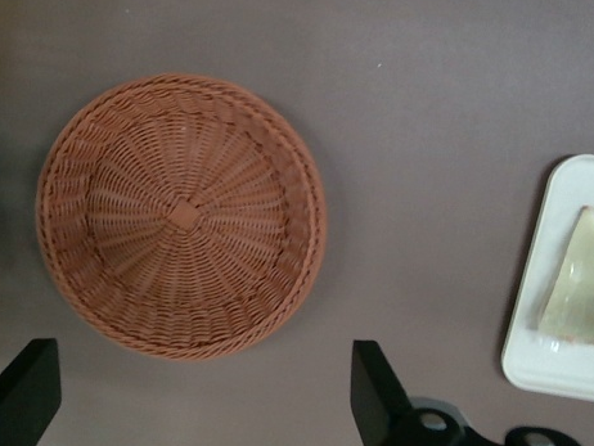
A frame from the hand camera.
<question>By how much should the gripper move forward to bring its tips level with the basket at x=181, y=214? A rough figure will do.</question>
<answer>Around 15 in.</answer>
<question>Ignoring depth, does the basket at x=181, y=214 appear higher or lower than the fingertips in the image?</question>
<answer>Higher.</answer>
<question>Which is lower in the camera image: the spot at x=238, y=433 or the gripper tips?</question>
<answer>The spot at x=238, y=433.</answer>
